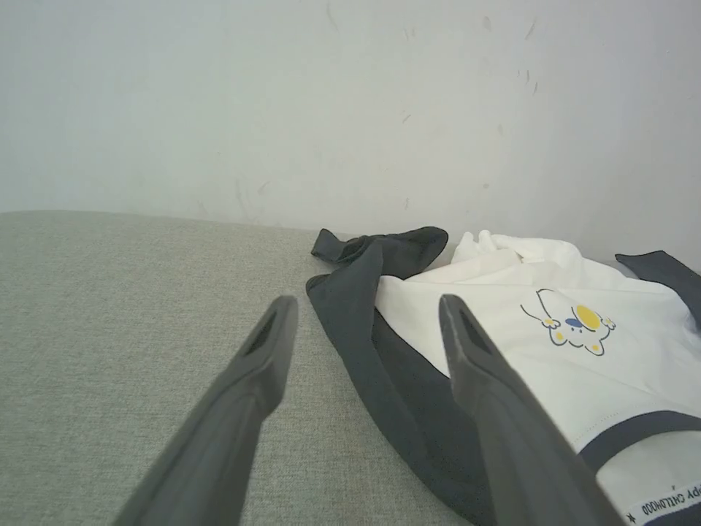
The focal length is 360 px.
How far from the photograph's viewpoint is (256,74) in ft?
1.64

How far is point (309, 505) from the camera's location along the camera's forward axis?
171 mm

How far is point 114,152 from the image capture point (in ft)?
1.81

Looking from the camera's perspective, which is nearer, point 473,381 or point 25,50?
point 473,381

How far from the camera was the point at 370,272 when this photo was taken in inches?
10.98

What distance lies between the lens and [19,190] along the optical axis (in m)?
0.58

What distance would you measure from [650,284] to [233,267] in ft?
1.41

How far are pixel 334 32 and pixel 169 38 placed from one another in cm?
20.9

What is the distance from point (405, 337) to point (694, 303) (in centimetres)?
32.9

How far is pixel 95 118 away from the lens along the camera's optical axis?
1.728ft

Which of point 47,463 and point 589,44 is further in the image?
point 589,44

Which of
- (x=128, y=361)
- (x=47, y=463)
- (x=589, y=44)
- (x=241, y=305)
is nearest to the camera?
(x=47, y=463)

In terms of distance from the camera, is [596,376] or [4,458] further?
[596,376]

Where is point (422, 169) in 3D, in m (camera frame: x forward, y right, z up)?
(0.571, 0.116, 0.149)

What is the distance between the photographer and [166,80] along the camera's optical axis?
1.649 ft

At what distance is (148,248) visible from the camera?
36.5 cm

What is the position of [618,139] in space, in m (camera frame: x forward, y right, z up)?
(0.549, 0.438, 0.203)

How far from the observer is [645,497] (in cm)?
17.5

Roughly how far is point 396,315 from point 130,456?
0.19 meters

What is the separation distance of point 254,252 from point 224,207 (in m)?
0.26

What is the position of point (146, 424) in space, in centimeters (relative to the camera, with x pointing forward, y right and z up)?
(20.1, -11.2, -8.9)

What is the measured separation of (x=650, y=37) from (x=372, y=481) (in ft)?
2.21

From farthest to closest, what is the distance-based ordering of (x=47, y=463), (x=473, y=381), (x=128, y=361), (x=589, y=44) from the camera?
1. (x=589, y=44)
2. (x=128, y=361)
3. (x=47, y=463)
4. (x=473, y=381)
